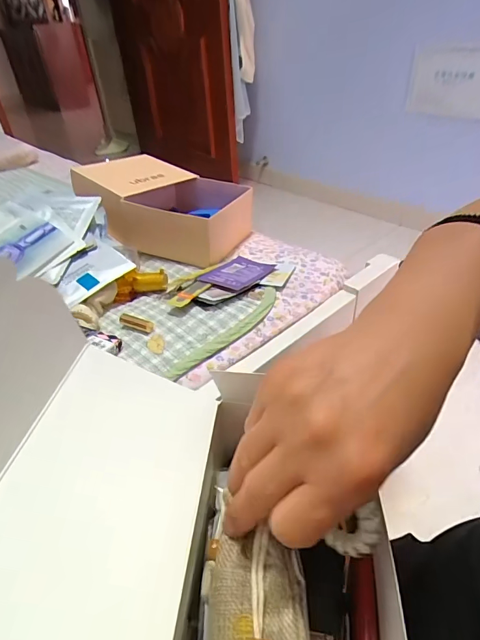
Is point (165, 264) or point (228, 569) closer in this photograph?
point (228, 569)

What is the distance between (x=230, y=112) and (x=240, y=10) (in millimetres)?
399

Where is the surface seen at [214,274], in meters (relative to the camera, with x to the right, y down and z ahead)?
(-0.033, -0.060, 0.532)

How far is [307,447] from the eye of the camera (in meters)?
0.170

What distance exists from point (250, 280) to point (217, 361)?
5.24 inches

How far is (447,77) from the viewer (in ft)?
4.599

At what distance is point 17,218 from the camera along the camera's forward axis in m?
0.552

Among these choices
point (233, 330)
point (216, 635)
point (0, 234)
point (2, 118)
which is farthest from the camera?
point (2, 118)

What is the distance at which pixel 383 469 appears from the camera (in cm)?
16.5

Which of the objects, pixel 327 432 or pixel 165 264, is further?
pixel 165 264

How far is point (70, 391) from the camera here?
24.1cm

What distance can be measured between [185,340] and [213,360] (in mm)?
40

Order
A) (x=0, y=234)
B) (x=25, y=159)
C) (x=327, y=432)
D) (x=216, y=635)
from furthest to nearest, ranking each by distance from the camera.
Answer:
(x=25, y=159)
(x=0, y=234)
(x=216, y=635)
(x=327, y=432)

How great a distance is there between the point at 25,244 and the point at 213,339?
0.284 m

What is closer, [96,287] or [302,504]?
[302,504]

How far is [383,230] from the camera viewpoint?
5.919 ft

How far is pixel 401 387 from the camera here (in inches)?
7.42

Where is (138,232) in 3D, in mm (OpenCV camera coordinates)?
(-154, -133, 611)

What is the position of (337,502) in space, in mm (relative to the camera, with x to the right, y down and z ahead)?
(40, 74, 164)

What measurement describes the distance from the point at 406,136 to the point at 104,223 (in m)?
0.858

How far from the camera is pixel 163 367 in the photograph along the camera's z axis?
414 mm

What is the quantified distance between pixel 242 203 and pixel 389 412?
48.2cm

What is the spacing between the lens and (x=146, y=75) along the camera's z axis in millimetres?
2060
